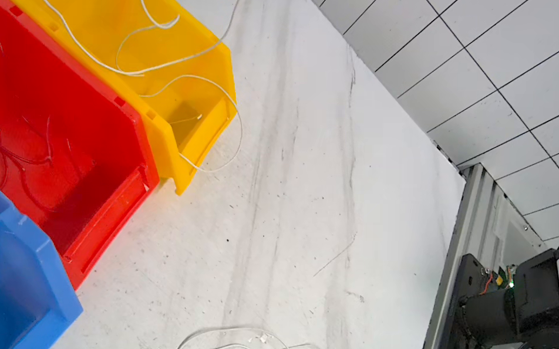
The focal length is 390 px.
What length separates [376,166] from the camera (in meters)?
0.583

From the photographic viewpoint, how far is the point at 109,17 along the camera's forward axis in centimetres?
37.8

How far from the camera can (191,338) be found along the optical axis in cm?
31.9

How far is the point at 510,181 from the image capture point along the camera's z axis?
2.442 ft

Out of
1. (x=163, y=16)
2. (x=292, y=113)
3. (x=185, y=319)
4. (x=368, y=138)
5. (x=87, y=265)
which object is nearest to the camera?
(x=87, y=265)

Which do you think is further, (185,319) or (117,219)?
(185,319)

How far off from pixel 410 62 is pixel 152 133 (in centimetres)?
51.9

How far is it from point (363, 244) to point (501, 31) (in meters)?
0.354

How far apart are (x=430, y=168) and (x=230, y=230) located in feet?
1.292

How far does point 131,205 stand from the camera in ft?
0.998

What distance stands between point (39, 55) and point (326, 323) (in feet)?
1.149

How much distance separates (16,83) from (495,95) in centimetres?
65.3

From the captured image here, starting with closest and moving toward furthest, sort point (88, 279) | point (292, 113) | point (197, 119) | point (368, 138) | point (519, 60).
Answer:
point (88, 279), point (197, 119), point (292, 113), point (368, 138), point (519, 60)

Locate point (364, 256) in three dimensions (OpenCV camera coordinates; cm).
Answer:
(10.0, 9.6, 49.7)

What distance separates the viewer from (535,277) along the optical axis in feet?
1.583

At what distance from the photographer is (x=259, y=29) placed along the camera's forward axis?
0.546 metres

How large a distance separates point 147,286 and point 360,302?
0.837 ft

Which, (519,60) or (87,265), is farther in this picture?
(519,60)

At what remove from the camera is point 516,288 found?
0.497 m

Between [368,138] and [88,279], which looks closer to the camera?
[88,279]

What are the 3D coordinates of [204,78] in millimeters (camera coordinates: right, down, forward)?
(-74, -84, 388)

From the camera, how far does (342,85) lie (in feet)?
2.001

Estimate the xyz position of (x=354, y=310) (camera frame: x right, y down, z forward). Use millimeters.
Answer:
(82, 145, 449)
